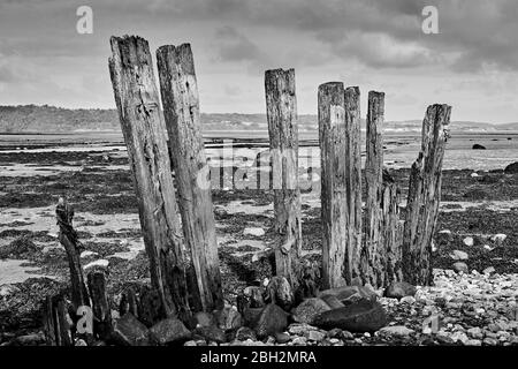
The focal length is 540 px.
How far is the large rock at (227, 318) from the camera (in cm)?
562.5
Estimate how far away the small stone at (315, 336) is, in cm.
534.8
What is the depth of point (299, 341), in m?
5.289
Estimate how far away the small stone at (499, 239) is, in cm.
996.1
